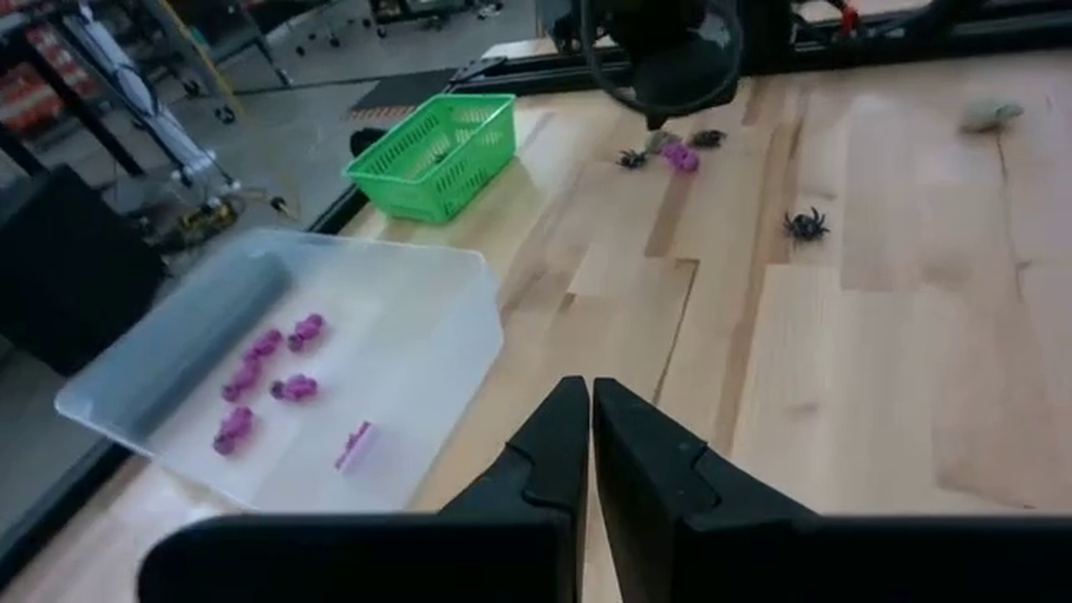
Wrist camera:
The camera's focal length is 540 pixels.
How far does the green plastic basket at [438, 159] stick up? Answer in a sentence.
It stands 0.056 meters high.
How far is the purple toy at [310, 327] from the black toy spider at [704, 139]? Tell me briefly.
Approximately 0.369 meters.
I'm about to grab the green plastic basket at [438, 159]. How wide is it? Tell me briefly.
Best guess: 0.166 meters.
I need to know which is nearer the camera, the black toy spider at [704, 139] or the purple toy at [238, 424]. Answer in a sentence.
The purple toy is closer.
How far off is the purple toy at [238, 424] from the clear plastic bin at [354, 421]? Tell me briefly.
0.085 meters or so.
